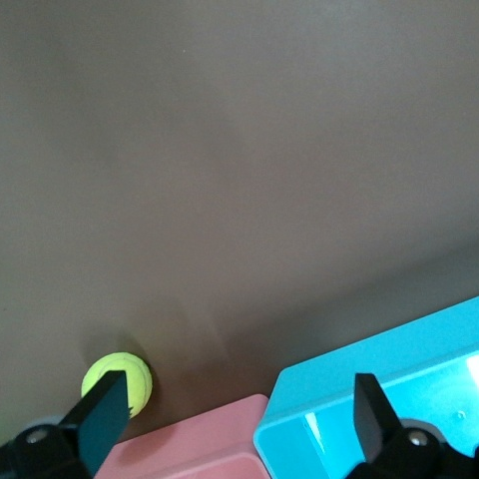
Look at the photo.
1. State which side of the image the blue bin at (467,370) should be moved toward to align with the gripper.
left
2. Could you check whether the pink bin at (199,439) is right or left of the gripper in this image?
left
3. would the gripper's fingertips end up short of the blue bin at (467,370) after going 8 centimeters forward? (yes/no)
yes
